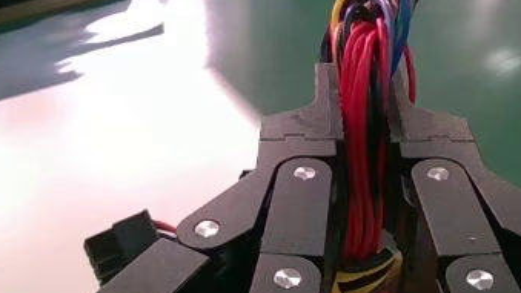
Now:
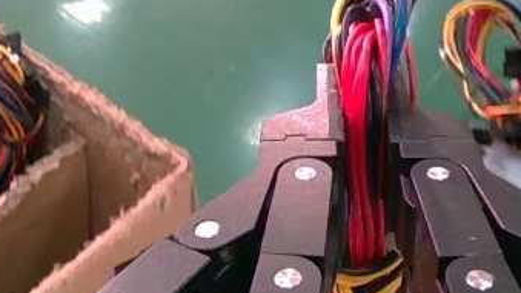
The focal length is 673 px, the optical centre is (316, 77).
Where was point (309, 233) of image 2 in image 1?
on the gripper
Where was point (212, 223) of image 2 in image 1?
on the gripper
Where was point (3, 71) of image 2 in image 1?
hidden
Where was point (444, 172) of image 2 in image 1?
on the gripper
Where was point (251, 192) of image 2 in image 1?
on the gripper
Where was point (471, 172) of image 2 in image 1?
on the gripper
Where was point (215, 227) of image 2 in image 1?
on the gripper
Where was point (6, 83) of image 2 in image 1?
out of view
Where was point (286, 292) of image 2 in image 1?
on the gripper
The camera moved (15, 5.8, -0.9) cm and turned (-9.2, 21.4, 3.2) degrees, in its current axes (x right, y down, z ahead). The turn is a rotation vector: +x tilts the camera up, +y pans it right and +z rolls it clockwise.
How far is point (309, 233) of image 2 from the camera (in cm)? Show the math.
Same point in image 1: it moves with the camera, so can't triangulate
Estimated depth ≈ 9.8 cm
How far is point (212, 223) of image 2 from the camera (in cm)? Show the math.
Same point in image 1: it moves with the camera, so can't triangulate
Estimated depth ≈ 10.2 cm
